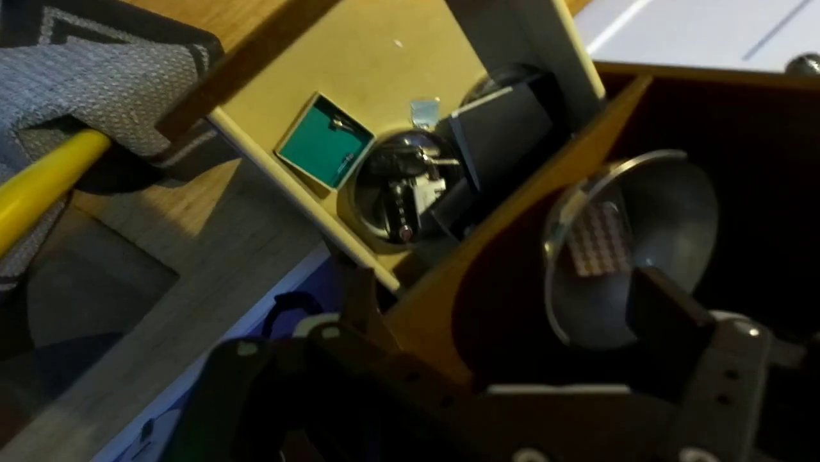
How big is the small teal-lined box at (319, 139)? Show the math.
Actual span ~ 7.2 cm
Edge pixels: (294, 121), (355, 165)
Span in the image = sqrt((355 - 294)**2 + (165 - 121)**2) = 75 px
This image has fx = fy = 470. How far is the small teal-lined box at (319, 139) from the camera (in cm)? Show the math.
Depth = focal length * actual span / span in the image = 470 * 7.2 / 75 = 45.1 cm
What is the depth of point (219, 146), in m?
1.357
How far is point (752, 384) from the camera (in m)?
0.088
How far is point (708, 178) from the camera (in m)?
0.437
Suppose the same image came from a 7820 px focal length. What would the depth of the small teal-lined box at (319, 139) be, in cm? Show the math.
Depth = focal length * actual span / span in the image = 7820 * 7.2 / 75 = 750.7 cm
